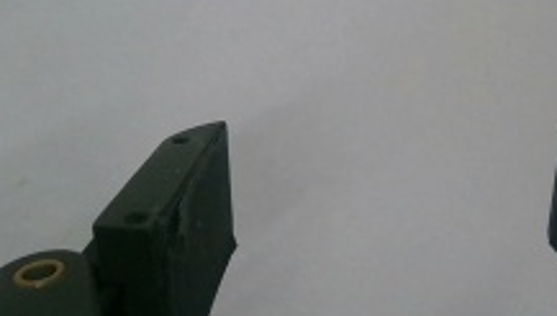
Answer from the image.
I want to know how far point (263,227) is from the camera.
Depth: 16.8 cm.
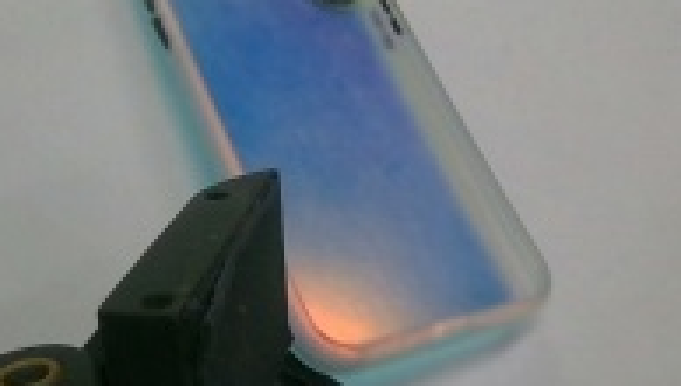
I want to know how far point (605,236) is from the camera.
Depth: 22.7 cm.
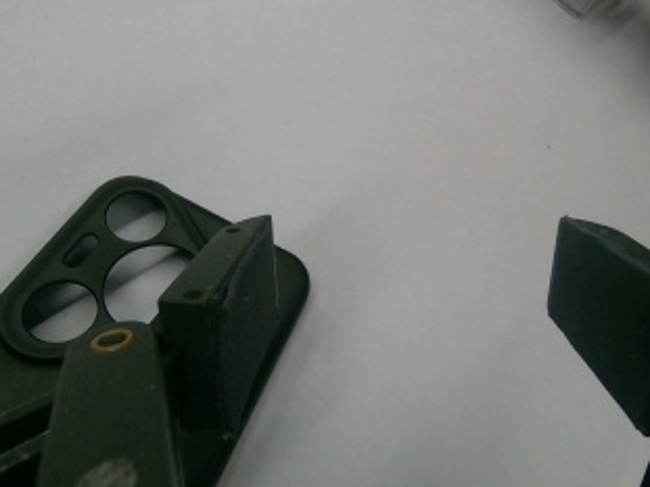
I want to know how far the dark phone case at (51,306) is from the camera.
Depth: 14.2 cm.
